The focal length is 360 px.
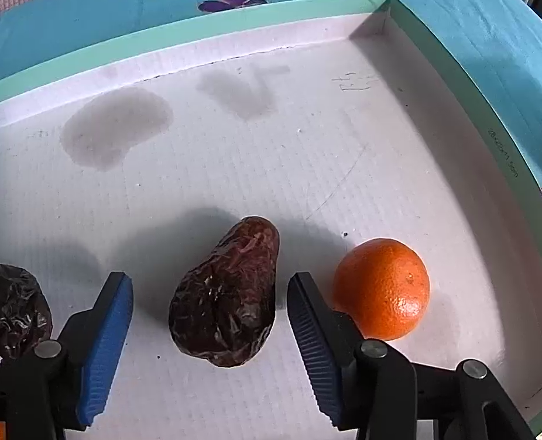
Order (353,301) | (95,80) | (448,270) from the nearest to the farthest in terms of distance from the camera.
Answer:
(353,301) < (448,270) < (95,80)

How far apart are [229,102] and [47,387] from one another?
0.153m

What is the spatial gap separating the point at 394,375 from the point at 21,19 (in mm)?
335

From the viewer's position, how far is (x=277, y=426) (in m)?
0.119

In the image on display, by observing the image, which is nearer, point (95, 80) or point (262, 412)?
point (262, 412)

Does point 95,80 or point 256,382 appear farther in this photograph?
point 95,80

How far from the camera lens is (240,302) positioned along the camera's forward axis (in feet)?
0.349

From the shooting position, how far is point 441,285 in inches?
5.60

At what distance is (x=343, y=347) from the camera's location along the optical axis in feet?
0.277

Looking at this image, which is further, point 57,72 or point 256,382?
point 57,72

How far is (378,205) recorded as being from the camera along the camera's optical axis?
15.6cm

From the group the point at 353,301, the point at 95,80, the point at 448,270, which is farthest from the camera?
the point at 95,80

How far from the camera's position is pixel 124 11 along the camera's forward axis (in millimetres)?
209

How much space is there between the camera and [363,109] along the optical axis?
17.7cm

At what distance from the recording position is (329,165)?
0.533 feet

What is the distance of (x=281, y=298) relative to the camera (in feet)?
0.453

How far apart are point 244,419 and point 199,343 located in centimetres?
4.4

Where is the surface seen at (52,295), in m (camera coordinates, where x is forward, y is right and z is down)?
(0.131, -0.092, 0.035)

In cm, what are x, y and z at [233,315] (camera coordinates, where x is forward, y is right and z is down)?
(10.4, -1.0, 2.9)

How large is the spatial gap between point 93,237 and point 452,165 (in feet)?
0.576

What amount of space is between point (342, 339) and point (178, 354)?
69mm

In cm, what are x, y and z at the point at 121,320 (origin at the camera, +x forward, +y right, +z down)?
(10.2, -4.5, 3.2)

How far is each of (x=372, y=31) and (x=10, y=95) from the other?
22.2 centimetres
